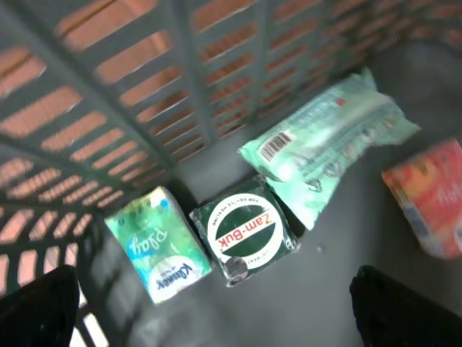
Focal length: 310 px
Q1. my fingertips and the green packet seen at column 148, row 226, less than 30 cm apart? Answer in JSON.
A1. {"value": true}

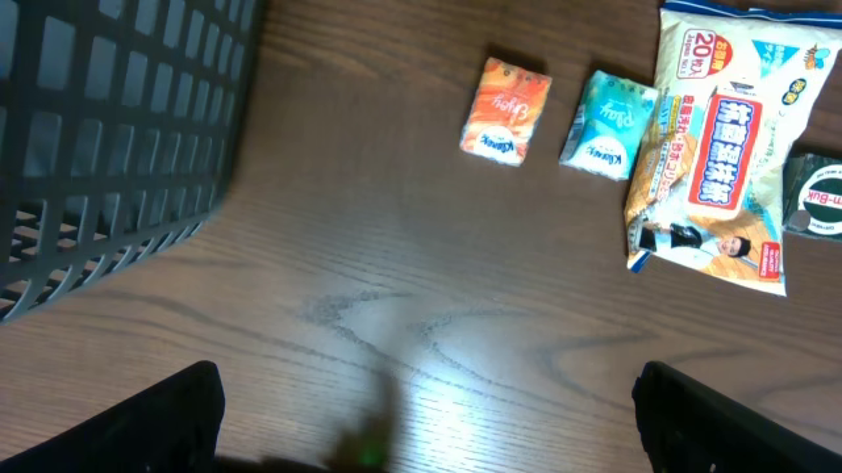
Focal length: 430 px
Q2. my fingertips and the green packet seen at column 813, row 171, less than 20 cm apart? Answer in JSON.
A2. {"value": false}

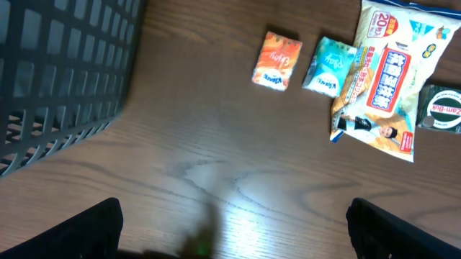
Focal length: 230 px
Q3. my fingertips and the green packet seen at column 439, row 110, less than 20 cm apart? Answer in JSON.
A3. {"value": false}

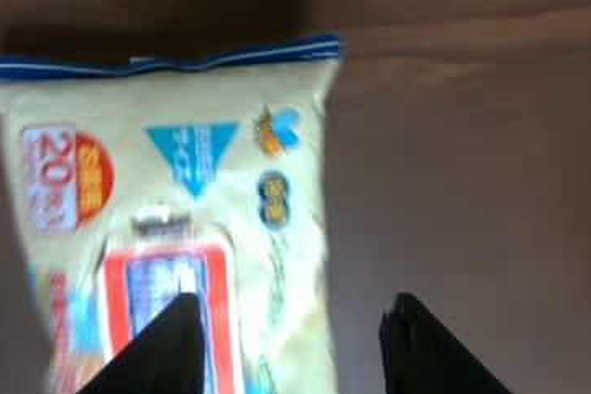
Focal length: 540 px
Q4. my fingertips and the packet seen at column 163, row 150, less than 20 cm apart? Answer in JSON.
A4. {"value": true}

